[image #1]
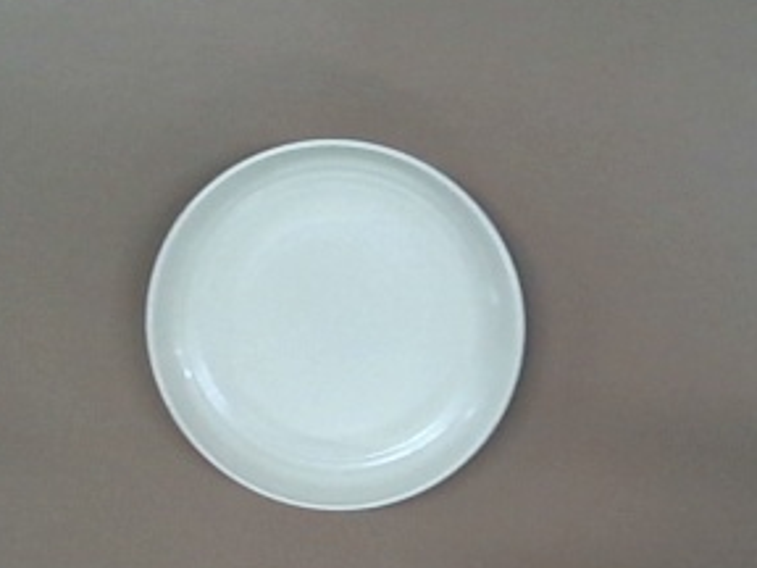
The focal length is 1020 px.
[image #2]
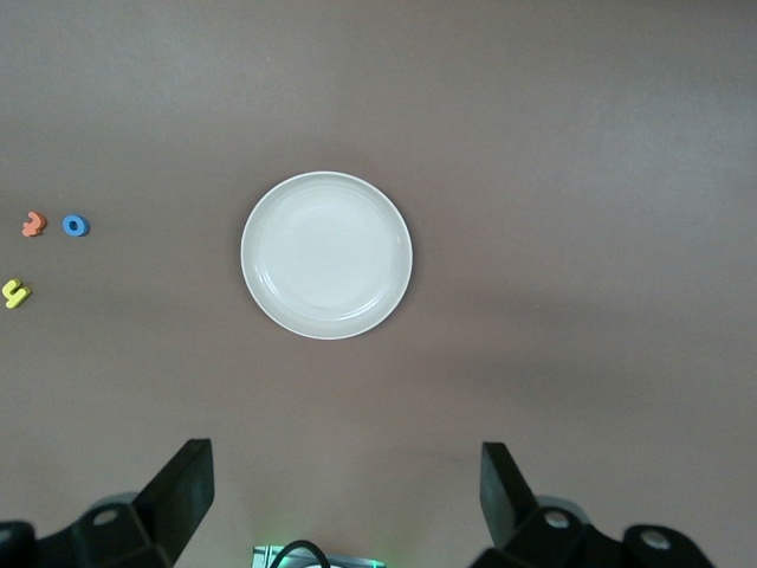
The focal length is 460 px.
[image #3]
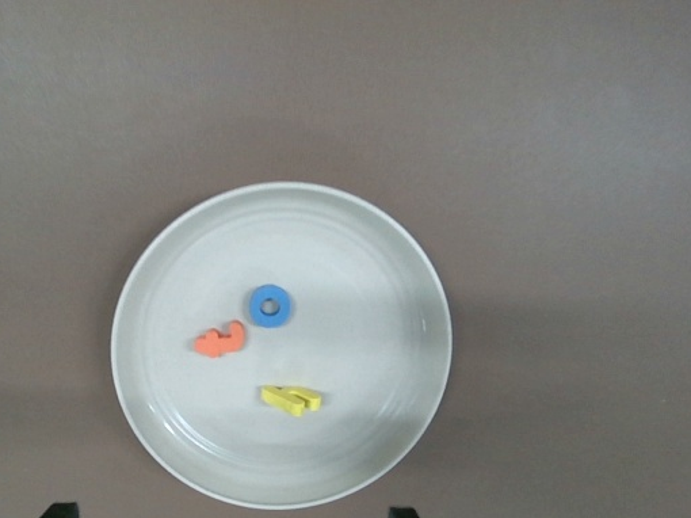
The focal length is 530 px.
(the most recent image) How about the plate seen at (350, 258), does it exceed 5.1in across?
yes
